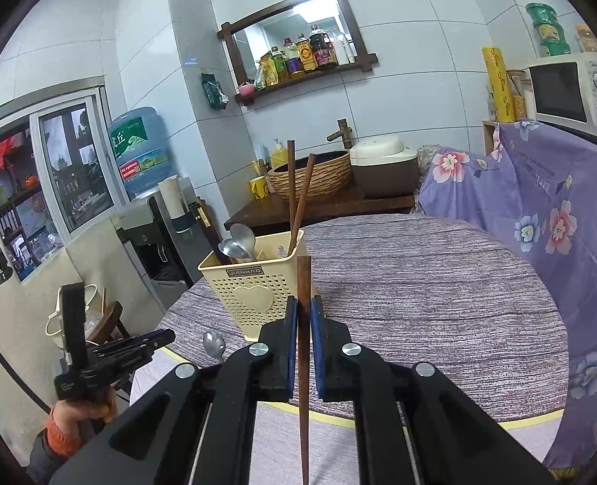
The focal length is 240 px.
The estimated depth of pixel (328, 250) from the camera is 55.7 cm.
The z-distance from the camera to pixel (246, 217) is 101.0 cm.
From the viewpoint of this photo, the cream utensil basket at (253, 290) is 29.7 cm away.
